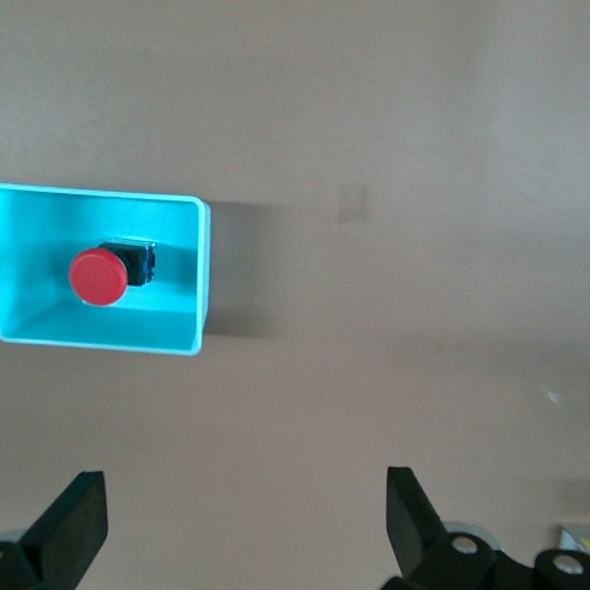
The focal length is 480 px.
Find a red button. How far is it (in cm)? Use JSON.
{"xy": [98, 275], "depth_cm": 31.7}
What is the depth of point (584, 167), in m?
0.36
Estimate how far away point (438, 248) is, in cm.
38.4
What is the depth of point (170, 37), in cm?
34.5
